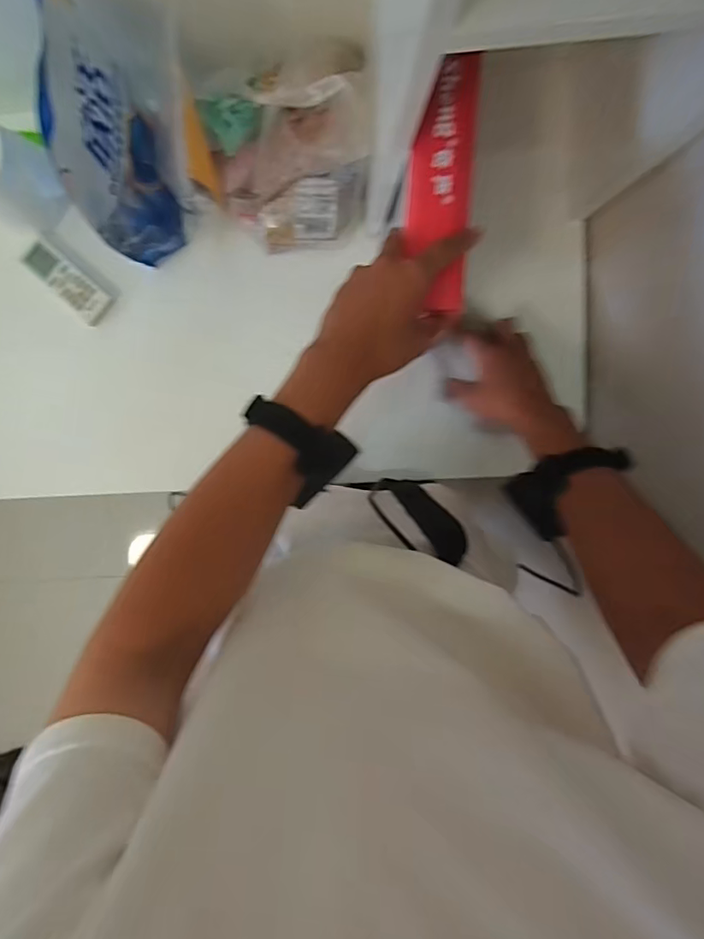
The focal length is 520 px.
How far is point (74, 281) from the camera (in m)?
0.63
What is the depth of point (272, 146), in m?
0.46
